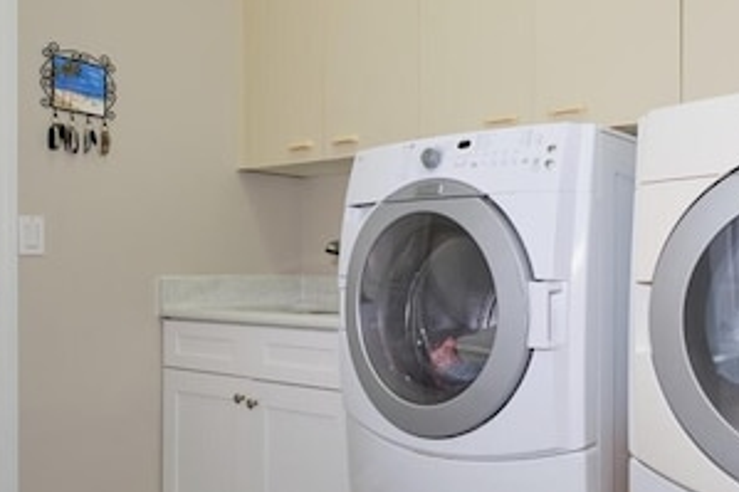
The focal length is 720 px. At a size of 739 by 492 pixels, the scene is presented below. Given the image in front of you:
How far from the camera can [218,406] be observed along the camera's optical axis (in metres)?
2.33

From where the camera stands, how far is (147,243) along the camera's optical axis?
2.53m

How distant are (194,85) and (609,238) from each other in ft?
5.87

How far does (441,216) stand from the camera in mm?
1480

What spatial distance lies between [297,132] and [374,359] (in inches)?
48.3

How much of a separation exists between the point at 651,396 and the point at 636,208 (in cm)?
32

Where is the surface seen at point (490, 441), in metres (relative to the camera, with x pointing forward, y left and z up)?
(1.32, -0.23, -0.37)

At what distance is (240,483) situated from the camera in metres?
2.23

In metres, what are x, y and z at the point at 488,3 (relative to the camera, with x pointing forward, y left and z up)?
(2.06, -0.35, 0.68)

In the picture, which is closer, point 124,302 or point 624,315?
point 624,315

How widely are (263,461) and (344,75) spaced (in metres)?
1.24

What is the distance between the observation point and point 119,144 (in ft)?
8.19

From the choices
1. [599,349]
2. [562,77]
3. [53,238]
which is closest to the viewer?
[599,349]

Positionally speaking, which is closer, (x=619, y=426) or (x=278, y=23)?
(x=619, y=426)

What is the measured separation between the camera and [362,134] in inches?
93.5

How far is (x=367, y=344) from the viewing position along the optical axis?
1.58 m

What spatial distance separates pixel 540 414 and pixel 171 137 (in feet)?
5.86

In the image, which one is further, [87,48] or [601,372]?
[87,48]

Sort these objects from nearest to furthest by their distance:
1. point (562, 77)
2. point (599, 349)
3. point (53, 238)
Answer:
point (599, 349) → point (562, 77) → point (53, 238)

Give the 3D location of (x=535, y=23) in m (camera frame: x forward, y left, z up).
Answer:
(1.94, -0.46, 0.60)

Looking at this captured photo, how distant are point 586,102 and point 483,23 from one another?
0.43m

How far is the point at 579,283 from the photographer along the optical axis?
125 centimetres

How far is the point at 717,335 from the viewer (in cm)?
108
